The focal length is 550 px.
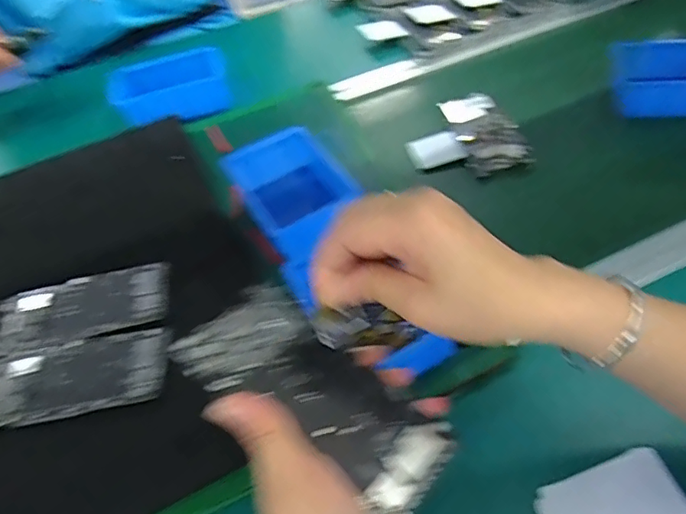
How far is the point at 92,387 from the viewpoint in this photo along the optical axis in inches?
19.95

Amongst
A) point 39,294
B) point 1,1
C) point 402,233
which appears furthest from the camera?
point 1,1

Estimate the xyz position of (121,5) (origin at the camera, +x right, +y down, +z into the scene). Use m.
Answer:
(-0.353, -0.410, 0.946)

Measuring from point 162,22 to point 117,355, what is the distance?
0.747 meters

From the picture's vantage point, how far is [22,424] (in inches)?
19.75

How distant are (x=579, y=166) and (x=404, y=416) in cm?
43.3

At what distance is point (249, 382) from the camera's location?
32.1 cm

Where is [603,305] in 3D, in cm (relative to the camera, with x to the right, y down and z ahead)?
(13.8, 2.6, 27.6)

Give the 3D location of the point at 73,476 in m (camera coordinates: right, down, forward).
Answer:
(-0.223, 0.185, 0.504)

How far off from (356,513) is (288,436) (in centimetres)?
5.2

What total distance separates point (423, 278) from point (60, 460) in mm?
395

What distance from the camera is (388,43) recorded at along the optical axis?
84.5cm

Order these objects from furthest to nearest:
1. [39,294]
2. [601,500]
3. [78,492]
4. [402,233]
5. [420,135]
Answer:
[420,135], [39,294], [78,492], [601,500], [402,233]

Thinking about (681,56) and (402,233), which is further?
(681,56)

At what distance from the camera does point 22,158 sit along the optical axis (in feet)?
2.837

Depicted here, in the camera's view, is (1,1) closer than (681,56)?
No

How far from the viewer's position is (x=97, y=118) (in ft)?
3.009

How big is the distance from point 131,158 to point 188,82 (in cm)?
15.6

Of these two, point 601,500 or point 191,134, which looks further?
point 191,134

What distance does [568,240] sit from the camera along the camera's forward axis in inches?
25.27

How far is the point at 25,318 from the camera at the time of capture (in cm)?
57.7

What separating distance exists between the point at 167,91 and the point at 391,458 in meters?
0.675

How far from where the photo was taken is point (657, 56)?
617 mm
